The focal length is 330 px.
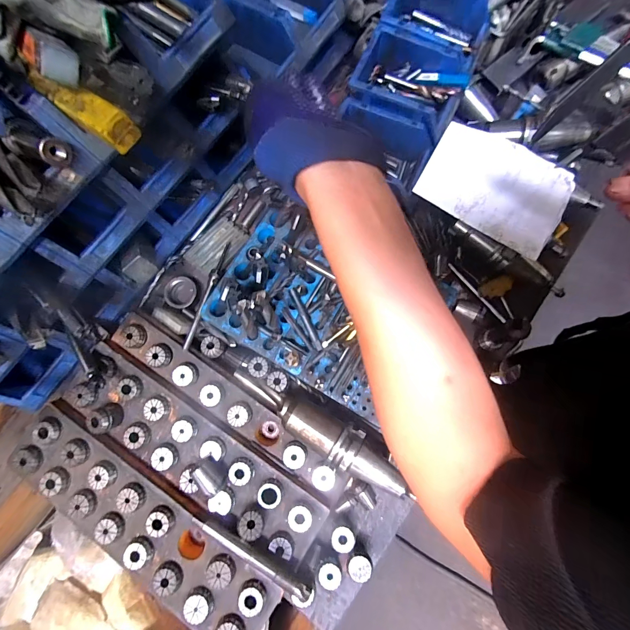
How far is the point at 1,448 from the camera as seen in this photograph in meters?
0.547

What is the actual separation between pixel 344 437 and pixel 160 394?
0.801 feet

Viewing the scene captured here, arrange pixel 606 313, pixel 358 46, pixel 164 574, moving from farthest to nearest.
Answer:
pixel 606 313, pixel 358 46, pixel 164 574

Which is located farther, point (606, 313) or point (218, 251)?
point (606, 313)

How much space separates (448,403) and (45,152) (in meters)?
0.378

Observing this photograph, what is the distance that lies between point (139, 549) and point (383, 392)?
36.1 cm

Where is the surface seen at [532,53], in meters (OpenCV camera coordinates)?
(0.347, -0.416, 0.524)

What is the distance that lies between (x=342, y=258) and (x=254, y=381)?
0.271 meters

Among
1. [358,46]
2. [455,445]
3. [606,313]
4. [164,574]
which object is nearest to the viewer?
[455,445]

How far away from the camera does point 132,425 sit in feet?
1.384

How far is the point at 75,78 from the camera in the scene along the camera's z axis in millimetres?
266

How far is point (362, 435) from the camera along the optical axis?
1.320 ft

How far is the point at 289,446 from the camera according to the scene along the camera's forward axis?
1.397ft

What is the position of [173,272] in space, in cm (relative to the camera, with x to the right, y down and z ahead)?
(-22.1, -6.7, 51.6)

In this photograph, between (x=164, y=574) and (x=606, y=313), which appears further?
(x=606, y=313)

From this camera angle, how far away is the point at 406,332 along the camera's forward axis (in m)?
0.228

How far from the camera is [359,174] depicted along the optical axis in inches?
8.79

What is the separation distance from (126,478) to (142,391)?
105mm

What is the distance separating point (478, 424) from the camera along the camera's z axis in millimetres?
218

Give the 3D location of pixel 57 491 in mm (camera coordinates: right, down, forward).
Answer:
(-305, 209, 390)

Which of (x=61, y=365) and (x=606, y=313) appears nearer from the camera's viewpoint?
(x=61, y=365)

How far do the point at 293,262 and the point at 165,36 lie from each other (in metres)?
0.281

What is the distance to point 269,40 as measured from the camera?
1.586 ft
